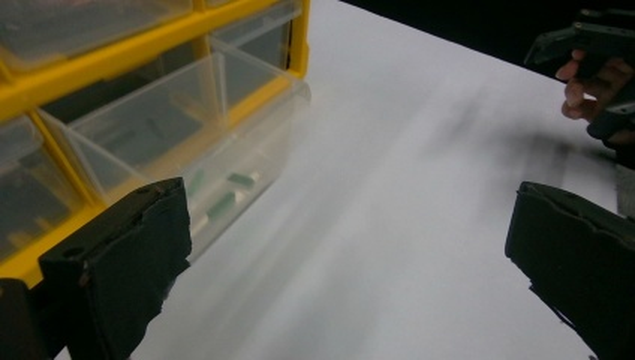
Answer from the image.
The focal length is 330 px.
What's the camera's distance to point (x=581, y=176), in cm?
About 34.4 cm.

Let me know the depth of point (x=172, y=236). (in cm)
I'd say 8.0 cm.

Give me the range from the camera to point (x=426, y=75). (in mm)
Approximately 446 mm.

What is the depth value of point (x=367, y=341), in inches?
Depth: 8.2 in.

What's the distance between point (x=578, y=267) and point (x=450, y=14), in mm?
I get 643 mm.

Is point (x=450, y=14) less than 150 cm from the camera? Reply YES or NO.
YES

